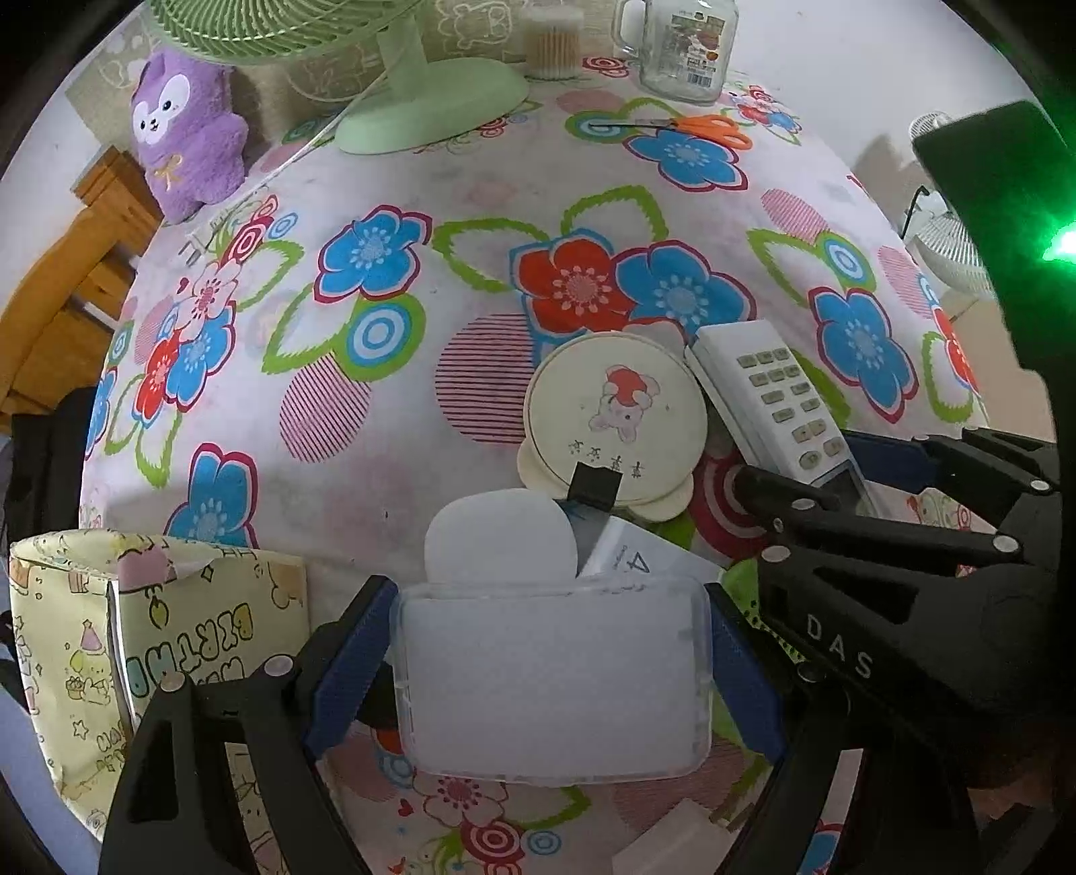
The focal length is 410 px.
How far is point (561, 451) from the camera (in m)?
0.157
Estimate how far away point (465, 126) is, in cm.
22.8
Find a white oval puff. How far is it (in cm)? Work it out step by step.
Position in the image: (500, 538)
Endpoints: (426, 536), (573, 536)
Size in pixels = 573 - 426 = 147 px
True size ~ 5.3 cm
Distance from the camera = focal length * true size / size in pixels = 410 * 5.3 / 147 = 14.8 cm
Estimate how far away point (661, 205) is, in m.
0.199
